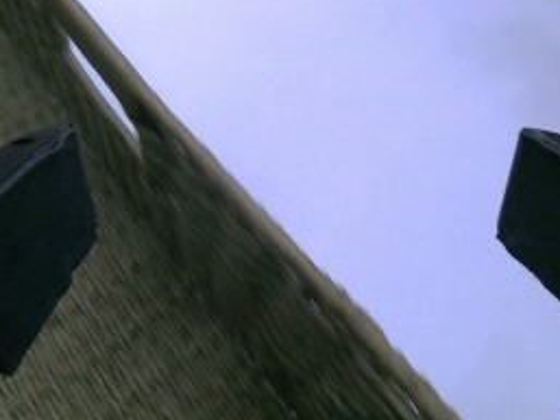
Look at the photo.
Seen from the camera, the spot at (393, 144) lies at a depth of 0.336 m.
The spot at (247, 11) is at a depth of 0.387 m.
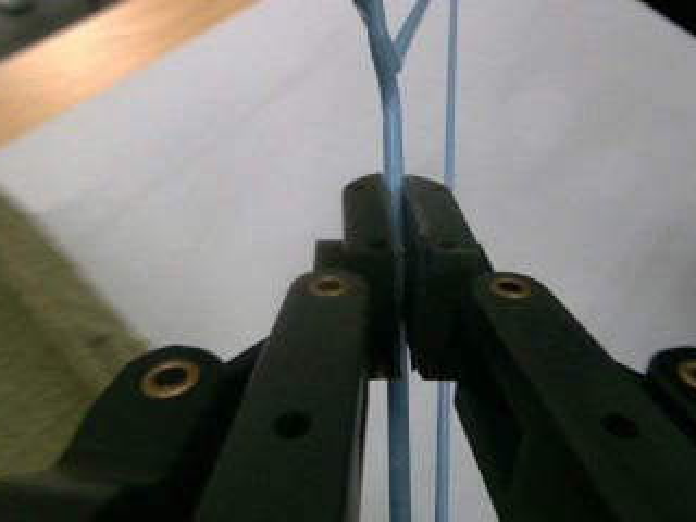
Seen from the camera, the spot at (512, 327) lies at a depth of 0.070 m.
The spot at (164, 381) is at a depth of 0.066 m.
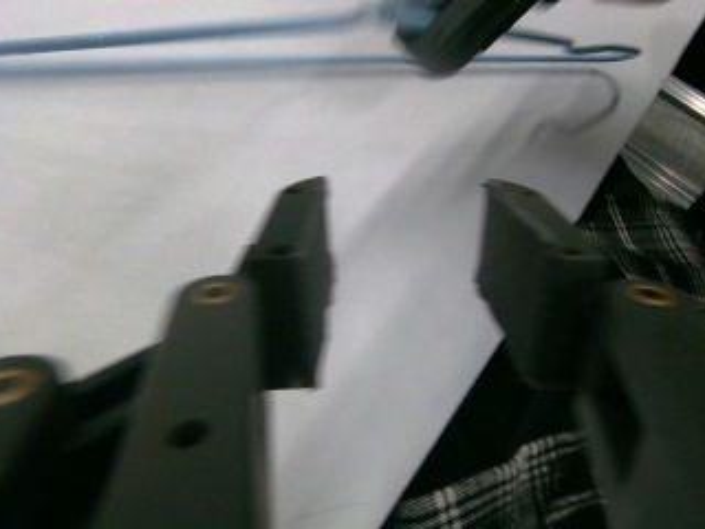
Seen from the camera, the spot at (622, 47) lies at a depth of 0.315 m.
The spot at (188, 230) is at a depth of 0.189 m.
